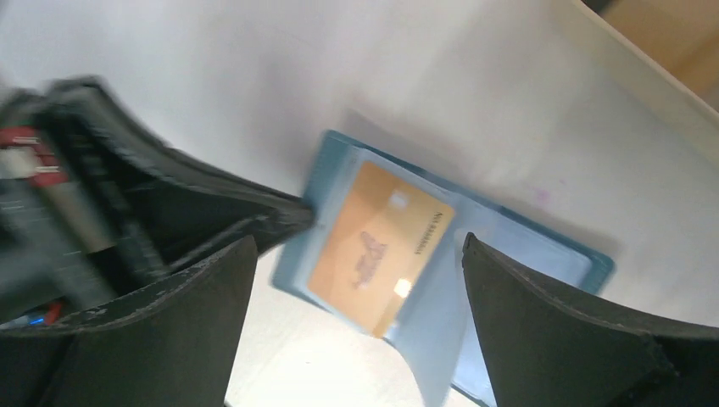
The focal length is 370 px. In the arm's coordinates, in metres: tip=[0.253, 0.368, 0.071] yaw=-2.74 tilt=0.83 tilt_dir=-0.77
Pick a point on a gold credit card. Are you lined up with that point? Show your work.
Gold credit card: at (392, 220)
Spot straight below the gripper: (397, 221)
Gap right in the picture ~ -0.003 m
Gap up in the picture ~ 0.000 m
Picture right, in the arm's axes = (cos(yaw), sin(yaw)) = (cos(-2.74), sin(-2.74)) = (-0.920, -0.391)
Picture up, in the arm's axes = (-sin(yaw), cos(yaw)) = (0.391, -0.920)
Move = gap right * picture right + gap up * picture up = -0.003 * (-0.920, -0.391) + 0.000 * (0.391, -0.920) = (0.003, 0.001) m
Target = tip + move = (0.253, 0.368) + (0.003, 0.001) = (0.256, 0.369) m
Length of the move = sqrt(0.003**2 + 0.001**2) = 0.003 m
Lined up (within 0.02 m)? 0.003 < 0.02, so yes
